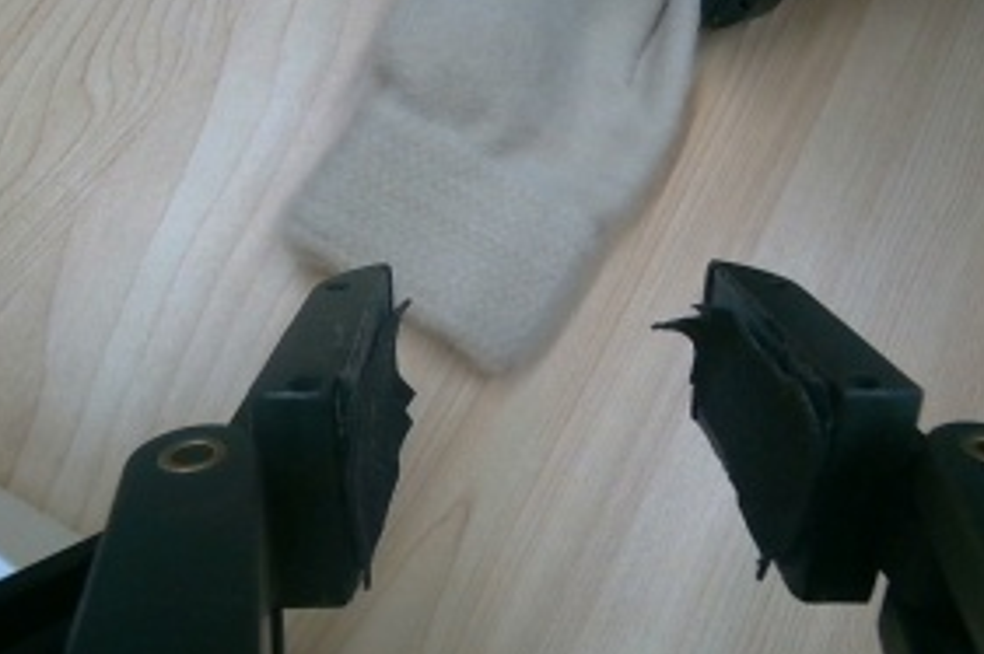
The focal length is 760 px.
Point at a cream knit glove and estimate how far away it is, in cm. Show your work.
Location: (484, 176)
Edge pixels: (394, 15), (654, 180)
Size in the image = √((654 - 394)² + (180 - 15)²) = 308 px
Real size ≈ 8.7 cm
Depth = focal length × real size / size in the image = 760 × 8.7 / 308 = 21.5 cm
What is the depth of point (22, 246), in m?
0.210
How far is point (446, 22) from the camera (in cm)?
20.5
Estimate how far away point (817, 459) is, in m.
0.079
